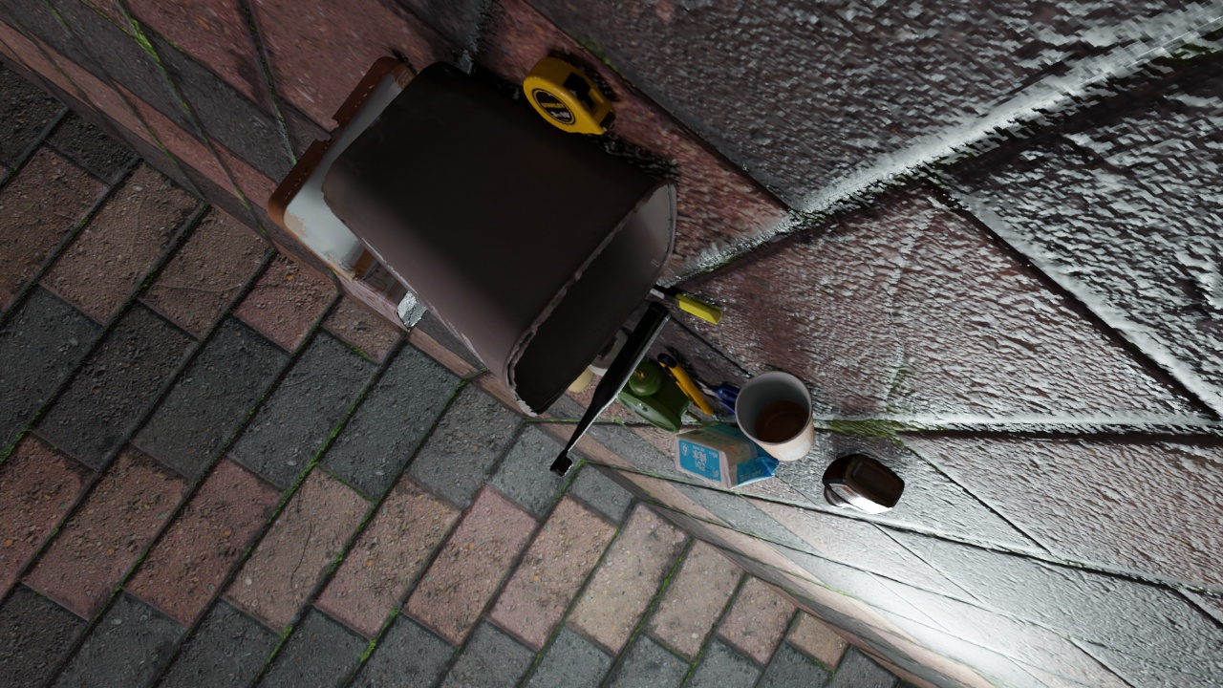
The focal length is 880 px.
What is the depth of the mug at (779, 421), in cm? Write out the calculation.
Edges: (781, 371), (781, 461)
True size across the line of sight ≈ 9.7 cm
Size in the image = 461 − 371 = 90 px
Depth = focal length × true size / size in the image = 880 × 9.7 / 90 = 94.8 cm
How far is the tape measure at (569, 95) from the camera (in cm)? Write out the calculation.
Edges: (531, 69), (608, 129)
True size across the line of sight ≈ 6.7 cm
Size in the image = √((608 − 531)² + (129 − 69)²) = 98 px
Depth = focal length × true size / size in the image = 880 × 6.7 / 98 = 60.2 cm
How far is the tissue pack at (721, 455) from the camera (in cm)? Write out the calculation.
Edges: (675, 436), (775, 474)
True size across the line of sight ≈ 14.7 cm
Size in the image = √((775 − 675)² + (474 − 436)²) = 107 px
Depth = focal length × true size / size in the image = 880 × 14.7 / 107 = 120.9 cm
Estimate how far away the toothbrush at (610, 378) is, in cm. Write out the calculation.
Edges: (662, 305), (554, 473)
True size across the line of sight ≈ 21.2 cm
Size in the image = √((662 − 554)² + (473 − 305)²) = 200 px
Depth = focal length × true size / size in the image = 880 × 21.2 / 200 = 93.3 cm
